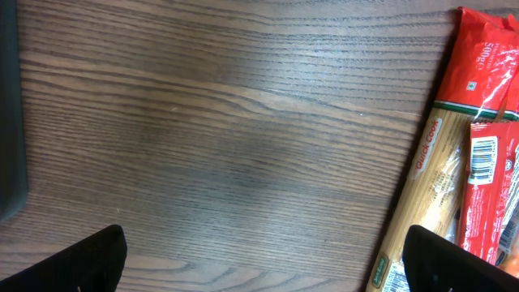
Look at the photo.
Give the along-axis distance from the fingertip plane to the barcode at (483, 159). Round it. 0.08 metres
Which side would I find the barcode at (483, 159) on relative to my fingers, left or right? right
